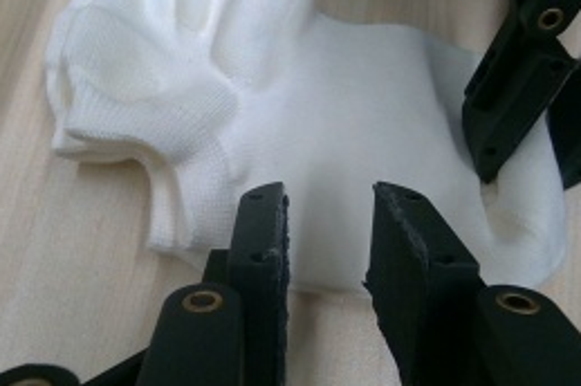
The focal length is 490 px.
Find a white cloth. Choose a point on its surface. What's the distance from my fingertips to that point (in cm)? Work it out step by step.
Where the fingertips would meet: pixel (331, 219), depth ≈ 11.2 cm
White cloth: pixel (211, 84), depth ≈ 13.4 cm
Forward = object depth - fingertip depth = 13.4 - 11.2 = 2.2 cm
Right of the fingertips ≈ -3.1 cm
Down from the fingertips ≈ -3.6 cm
Straight-line distance = √(forward² + right² + down²) = √(2.2² + (-3.1)² + (-3.6)²) = 5.2 cm
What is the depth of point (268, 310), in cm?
7.3
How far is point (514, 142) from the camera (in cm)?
12.0
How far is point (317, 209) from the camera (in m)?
0.126
